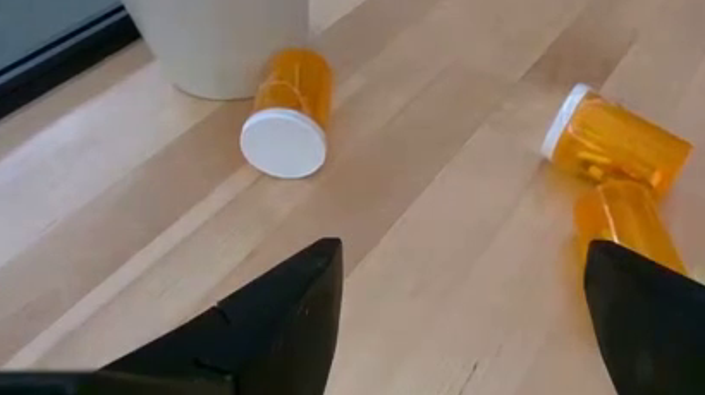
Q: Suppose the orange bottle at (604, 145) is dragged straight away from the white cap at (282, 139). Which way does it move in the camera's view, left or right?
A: right
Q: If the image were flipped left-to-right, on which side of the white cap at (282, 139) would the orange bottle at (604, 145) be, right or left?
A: left
